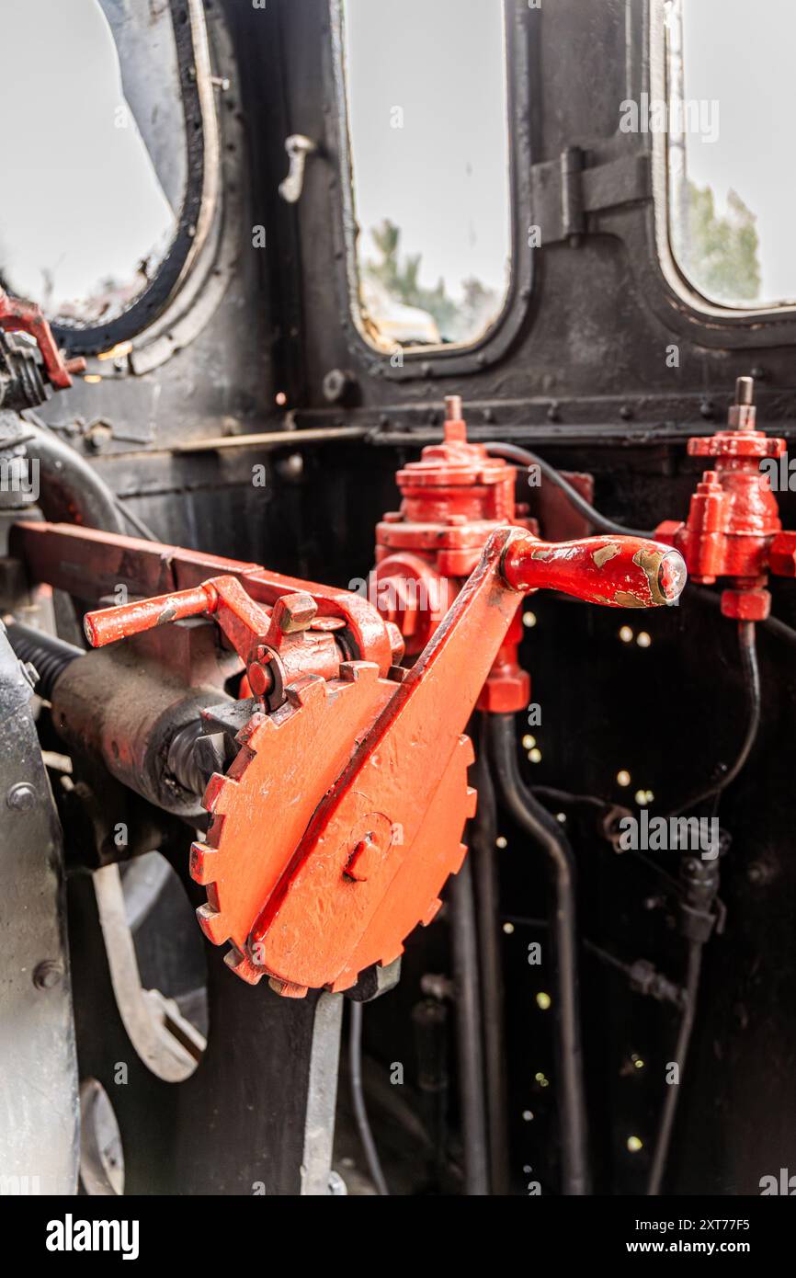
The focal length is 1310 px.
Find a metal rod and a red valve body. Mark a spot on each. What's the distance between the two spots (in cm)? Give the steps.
Metal rod: at (274, 439), depth ≈ 186.6 cm
Red valve body: at (449, 550), depth ≈ 133.0 cm
Difference across the image ≈ 30.0 cm
Depth difference = 186.6 - 133.0 = 53.6 cm
Total distance = √(difference across the image² + depth difference²) = √(30.0² + 53.6²) = 61.4 cm
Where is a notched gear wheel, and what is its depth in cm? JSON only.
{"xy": [334, 867], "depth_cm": 92.5}
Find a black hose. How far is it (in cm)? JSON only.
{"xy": [561, 941], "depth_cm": 156.8}
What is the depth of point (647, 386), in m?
1.438
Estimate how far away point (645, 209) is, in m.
1.399
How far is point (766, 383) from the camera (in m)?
1.315
